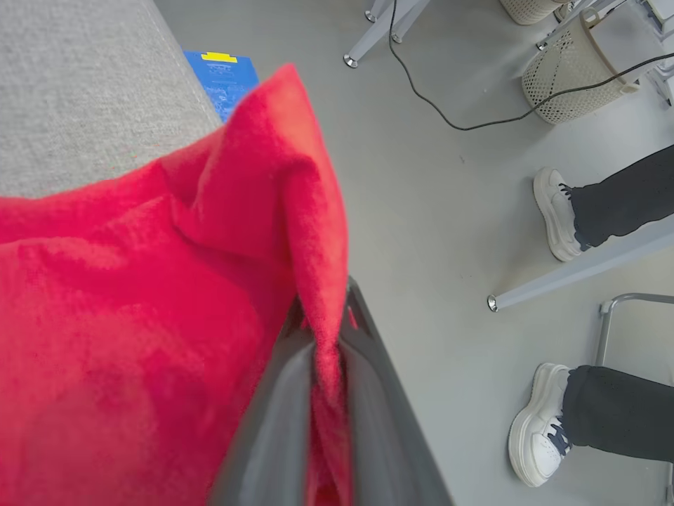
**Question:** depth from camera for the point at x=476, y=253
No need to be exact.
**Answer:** 108 centimetres

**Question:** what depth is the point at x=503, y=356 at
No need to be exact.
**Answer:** 102 centimetres

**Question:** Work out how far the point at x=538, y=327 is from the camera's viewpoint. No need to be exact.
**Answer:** 112 centimetres

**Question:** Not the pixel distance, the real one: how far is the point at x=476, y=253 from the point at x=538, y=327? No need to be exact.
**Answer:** 32 centimetres

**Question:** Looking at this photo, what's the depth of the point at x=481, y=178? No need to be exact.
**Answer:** 114 centimetres

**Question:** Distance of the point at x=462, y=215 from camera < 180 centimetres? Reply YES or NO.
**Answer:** YES

